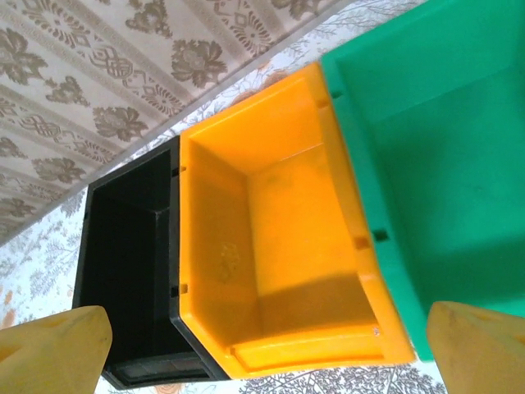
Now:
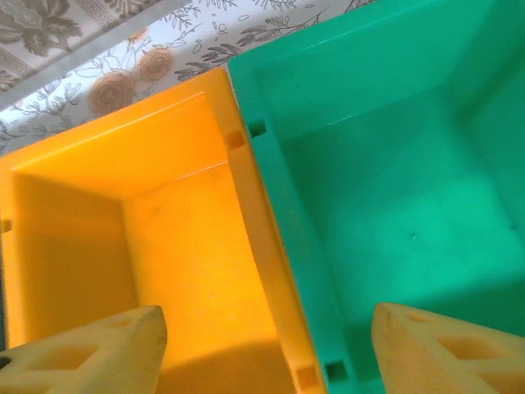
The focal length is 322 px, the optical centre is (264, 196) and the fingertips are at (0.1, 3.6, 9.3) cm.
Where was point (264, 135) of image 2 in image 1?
[341, 97]
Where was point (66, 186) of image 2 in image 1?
[214, 155]
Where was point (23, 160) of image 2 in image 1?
[194, 131]
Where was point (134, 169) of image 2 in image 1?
[257, 144]
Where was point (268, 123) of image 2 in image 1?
[345, 92]
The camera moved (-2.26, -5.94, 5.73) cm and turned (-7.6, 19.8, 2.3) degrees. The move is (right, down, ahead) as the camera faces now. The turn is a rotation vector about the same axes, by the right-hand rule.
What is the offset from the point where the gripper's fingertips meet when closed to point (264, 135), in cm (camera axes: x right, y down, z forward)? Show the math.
Same point in image 1: (341, 97)
Lens distortion: small
Corrected for the turn = (341, 97) rotated by (7.6, -19.8, -2.3) degrees = (224, 49)
Shift in y = 49 - 135 = -86 px
Pixels from centre = 49 - 196 = -147 px
Depth = (focal length * move down - pixels from centre * move ahead) / shift = (322 * (-5.94) - (-147) * 5.73) / (-86) = (-1912.68 - (-842.31)) / (-86) = -1070.37 / (-86) = 12.4 cm
Right of the camera = (x - centre x) * depth / focal length = (264 - 264) * 12.4 / 322 = 0.0 cm
Down from the camera = (y - centre y) * depth / focal length = (135 - 196) * 12.4 / 322 = -2.3 cm
From the fingertips = (right, down, depth) - fingertips = (0.0, -2.3, 12.4) - (0.1, 3.6, 9.3) = (-0.1, -5.9, 3.1) cm
If I closed now, would that point be between the fingertips? no
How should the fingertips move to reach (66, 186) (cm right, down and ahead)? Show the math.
Same point in image 1: (214, 155)
Lens distortion: small
Corrected for the turn = (214, 155) rotated by (7.6, -19.8, -2.3) degrees = (82, 107)
Shift in y = 107 - 186 = -79 px
Pixels from centre = 107 - 196 = -89 px
Depth = (focal length * move down - pixels from centre * move ahead) / shift = (322 * (-5.94) - (-89) * 5.73) / (-79) = (-1912.68 - (-509.97)) / (-79) = -1402.71 / (-79) = 17.8 cm
Right of the camera ~ -11.2 cm
Down from the camera ~ -0.6 cm
From the fingertips = (right, down, depth) - fingertips = (-11.2, -0.6, 17.8) - (0.1, 3.6, 9.3) = (-11.3, -4.2, 8.5) cm
If I closed now, would that point be between the fingertips? no
